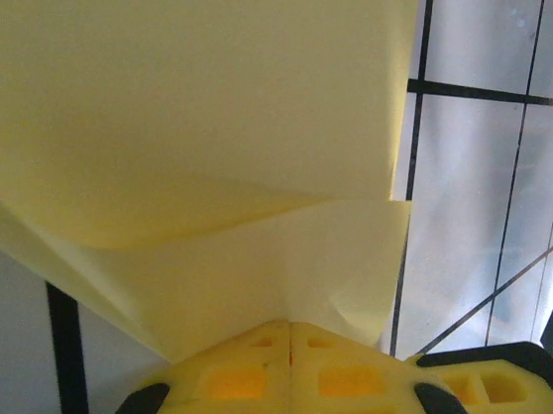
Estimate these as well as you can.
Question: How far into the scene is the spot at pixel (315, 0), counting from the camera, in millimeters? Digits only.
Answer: 81

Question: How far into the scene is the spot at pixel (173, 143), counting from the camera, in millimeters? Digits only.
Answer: 66

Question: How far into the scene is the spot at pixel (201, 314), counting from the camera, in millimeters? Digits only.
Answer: 77

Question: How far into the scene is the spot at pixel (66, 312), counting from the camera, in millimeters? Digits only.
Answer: 60

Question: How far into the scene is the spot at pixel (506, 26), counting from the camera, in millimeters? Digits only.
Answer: 149

